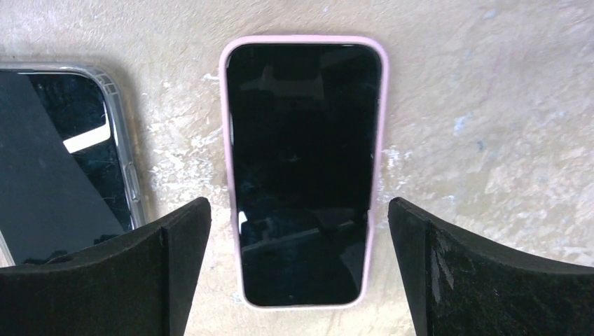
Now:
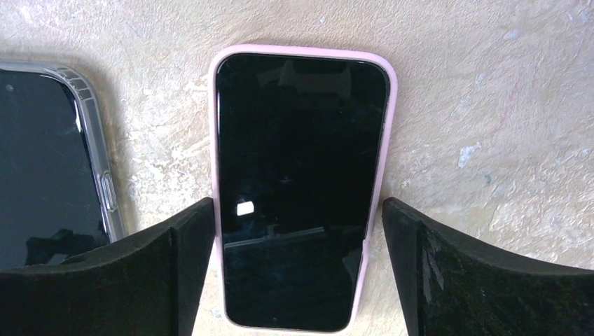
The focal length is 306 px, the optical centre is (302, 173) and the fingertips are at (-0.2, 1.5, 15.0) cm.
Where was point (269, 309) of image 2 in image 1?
[285, 287]
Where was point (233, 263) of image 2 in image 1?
[249, 244]
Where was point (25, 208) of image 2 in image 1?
[52, 203]
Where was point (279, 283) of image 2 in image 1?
[294, 259]
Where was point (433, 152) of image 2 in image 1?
[430, 123]
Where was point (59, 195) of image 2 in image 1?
[86, 188]
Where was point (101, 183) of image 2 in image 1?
[126, 173]
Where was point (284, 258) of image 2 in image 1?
[296, 236]
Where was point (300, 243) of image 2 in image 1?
[310, 221]
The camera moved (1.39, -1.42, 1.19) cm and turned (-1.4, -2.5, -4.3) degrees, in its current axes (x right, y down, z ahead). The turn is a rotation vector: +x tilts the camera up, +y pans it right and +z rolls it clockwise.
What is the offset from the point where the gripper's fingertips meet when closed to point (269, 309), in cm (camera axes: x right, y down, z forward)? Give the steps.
In image 1: (285, 287)
Lens distortion: small
Corrected for the turn = (285, 287) rotated by (1.4, 2.5, 4.3) degrees = (290, 277)
Parallax in y = 277 - 309 = -32 px
Pixels from centre = 277 - 173 = 104 px
Depth = (focal length * move down - pixels from centre * move ahead) / parallax = (306 * (-1.42) - 104 * 1.19) / (-32) = (-434.52 - 123.76) / (-32) = -558.28 / (-32) = 17.4 cm
Right of the camera = (x - centre x) * depth / focal length = (269 - 302) * 17.4 / 306 = -1.9 cm
Down from the camera = (y - centre y) * depth / focal length = (309 - 173) * 17.4 / 306 = 7.7 cm
Offset = (right, down, depth) - fingertips = (-1.9, 7.7, 17.4) - (-0.2, 1.5, 15.0) = (-1.7, 6.2, 2.4) cm
Between the fingers? no
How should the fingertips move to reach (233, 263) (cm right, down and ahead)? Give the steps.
In image 1: (249, 244)
Lens distortion: small
Corrected for the turn = (249, 244) rotated by (1.4, 2.5, 4.3) degrees = (258, 232)
Parallax in y = 232 - 263 = -31 px
Pixels from centre = 232 - 173 = 59 px
Depth = (focal length * move down - pixels from centre * move ahead) / parallax = (306 * (-1.42) - 59 * 1.19) / (-31) = (-434.52 - 70.21) / (-31) = -504.73 / (-31) = 16.3 cm
Right of the camera = (x - centre x) * depth / focal length = (233 - 302) * 16.3 / 306 = -3.7 cm
Down from the camera = (y - centre y) * depth / focal length = (263 - 173) * 16.3 / 306 = 4.8 cm
Offset = (right, down, depth) - fingertips = (-3.7, 4.8, 16.3) - (-0.2, 1.5, 15.0) = (-3.5, 3.3, 1.3) cm
Between the fingers? no
